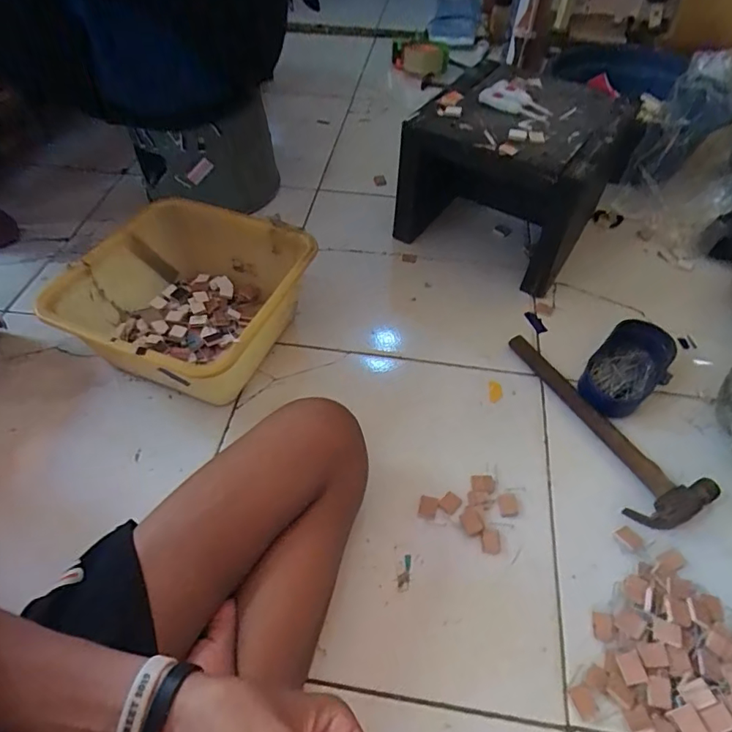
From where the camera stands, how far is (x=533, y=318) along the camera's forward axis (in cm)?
75.3

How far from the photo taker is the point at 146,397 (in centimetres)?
66.0

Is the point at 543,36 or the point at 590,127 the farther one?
the point at 543,36

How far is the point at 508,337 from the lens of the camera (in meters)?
0.71

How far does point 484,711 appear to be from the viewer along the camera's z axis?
1.500ft

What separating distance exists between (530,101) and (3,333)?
83.9 centimetres

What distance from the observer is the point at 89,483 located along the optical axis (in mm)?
667

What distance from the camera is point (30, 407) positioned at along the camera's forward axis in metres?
0.67

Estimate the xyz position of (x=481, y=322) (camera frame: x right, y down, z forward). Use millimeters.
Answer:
(168, -63, 738)

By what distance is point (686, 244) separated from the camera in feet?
2.77

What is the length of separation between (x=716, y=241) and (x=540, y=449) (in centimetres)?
51.4

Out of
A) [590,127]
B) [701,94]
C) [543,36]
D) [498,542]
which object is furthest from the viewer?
[543,36]

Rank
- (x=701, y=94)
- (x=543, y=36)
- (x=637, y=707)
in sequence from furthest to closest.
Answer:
(x=543, y=36) > (x=701, y=94) > (x=637, y=707)

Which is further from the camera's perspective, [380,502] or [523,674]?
[380,502]

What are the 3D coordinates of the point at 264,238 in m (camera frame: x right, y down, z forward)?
(-0.142, -0.179, 0.712)

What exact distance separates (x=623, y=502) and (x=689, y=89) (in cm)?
77.3

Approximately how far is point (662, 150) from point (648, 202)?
0.269 ft

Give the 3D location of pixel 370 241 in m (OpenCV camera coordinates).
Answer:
(0.008, -0.206, 0.841)

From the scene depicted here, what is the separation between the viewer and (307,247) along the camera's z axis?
2.183 ft

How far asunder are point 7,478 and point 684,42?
154.0cm

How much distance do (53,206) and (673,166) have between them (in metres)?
1.09

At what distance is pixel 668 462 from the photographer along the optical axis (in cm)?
60.5

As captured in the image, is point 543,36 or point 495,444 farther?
point 543,36
